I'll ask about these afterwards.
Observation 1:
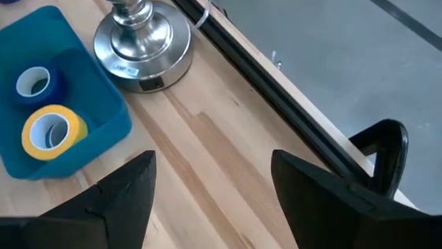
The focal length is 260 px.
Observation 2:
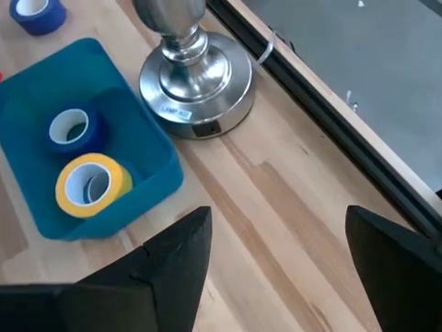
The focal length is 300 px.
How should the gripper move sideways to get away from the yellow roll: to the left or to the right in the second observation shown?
right
